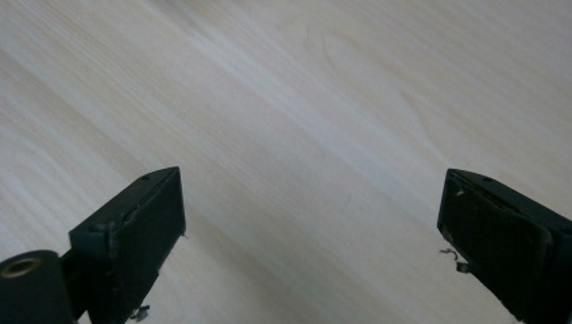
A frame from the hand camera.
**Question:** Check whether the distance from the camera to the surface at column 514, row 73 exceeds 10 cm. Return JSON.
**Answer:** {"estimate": true}

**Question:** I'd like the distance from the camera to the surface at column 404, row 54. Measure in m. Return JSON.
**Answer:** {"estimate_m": 0.216}

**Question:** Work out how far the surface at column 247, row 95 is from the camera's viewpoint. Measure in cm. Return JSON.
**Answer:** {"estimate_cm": 19.2}

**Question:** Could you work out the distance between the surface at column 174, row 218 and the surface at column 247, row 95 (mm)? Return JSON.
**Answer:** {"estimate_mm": 122}

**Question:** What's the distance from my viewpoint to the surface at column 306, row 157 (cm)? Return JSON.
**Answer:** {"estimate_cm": 18.5}

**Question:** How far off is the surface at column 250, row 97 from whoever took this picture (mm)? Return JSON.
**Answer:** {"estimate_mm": 192}

